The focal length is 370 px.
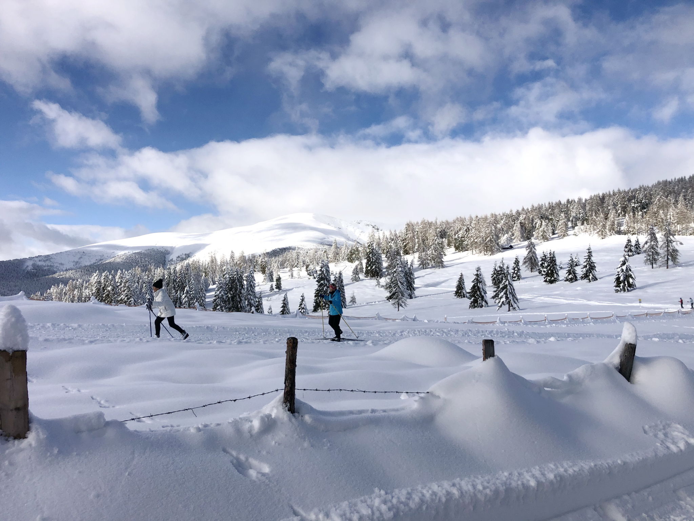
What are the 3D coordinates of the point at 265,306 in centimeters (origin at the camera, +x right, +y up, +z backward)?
(-1636, -928, -7394)

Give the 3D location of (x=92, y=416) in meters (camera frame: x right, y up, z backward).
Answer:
(-2.10, -1.28, -3.03)

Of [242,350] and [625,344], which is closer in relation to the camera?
[625,344]

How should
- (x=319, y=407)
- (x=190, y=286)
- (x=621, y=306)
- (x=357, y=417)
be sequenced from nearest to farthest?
(x=357, y=417), (x=319, y=407), (x=621, y=306), (x=190, y=286)

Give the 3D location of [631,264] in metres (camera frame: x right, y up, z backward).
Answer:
(51.37, -0.64, -66.44)

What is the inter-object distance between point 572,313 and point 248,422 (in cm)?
3849

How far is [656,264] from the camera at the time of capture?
62125 mm

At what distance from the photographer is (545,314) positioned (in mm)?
35125

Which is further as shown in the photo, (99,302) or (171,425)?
(99,302)

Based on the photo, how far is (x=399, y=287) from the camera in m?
49.9

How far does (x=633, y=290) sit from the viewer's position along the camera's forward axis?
47.3 m

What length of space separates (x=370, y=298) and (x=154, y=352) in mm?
59914

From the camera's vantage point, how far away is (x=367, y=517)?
9.53 ft

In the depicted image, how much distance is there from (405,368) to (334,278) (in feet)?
187

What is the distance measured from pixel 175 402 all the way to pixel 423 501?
11.7ft

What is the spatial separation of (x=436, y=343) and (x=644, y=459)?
4.86 m

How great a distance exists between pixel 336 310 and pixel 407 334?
4424 millimetres

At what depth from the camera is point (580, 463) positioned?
3.92 meters

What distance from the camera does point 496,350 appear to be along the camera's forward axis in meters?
10.7

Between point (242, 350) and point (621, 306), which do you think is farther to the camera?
point (621, 306)

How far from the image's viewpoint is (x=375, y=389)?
5.84 m

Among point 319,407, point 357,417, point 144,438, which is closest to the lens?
point 144,438

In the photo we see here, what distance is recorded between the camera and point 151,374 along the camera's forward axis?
6.87 m
